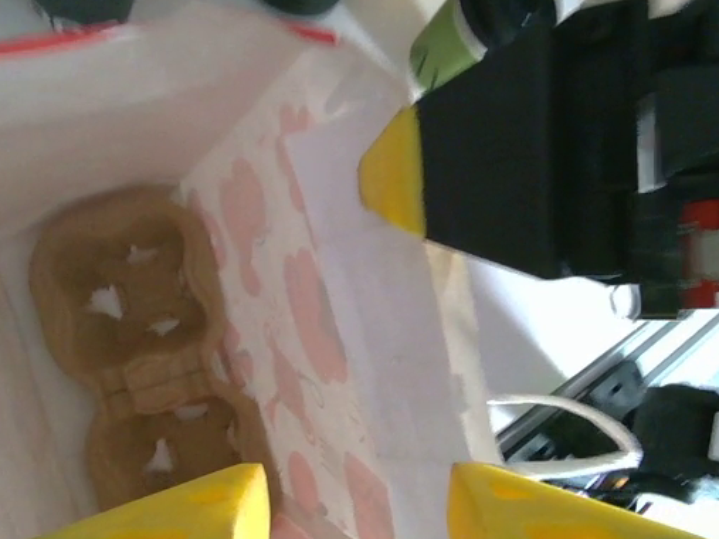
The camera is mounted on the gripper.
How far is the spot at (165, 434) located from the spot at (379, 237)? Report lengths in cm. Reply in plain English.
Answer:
Approximately 22.7 centimeters.
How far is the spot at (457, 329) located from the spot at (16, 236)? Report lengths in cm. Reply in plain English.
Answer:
Approximately 27.6 centimeters.
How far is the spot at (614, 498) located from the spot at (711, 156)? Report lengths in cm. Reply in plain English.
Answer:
Approximately 45.0 centimeters.
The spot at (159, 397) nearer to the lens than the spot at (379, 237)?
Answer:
No
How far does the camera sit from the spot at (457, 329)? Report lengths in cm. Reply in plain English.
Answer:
Maybe 17.2 centimeters.
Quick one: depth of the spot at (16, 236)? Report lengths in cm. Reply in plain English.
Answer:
The depth is 32.0 centimeters.
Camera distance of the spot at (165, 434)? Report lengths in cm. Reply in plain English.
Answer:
The camera is 33.6 centimeters from the spot at (165, 434).
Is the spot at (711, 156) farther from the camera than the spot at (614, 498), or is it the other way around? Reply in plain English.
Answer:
The spot at (614, 498), I'd say.
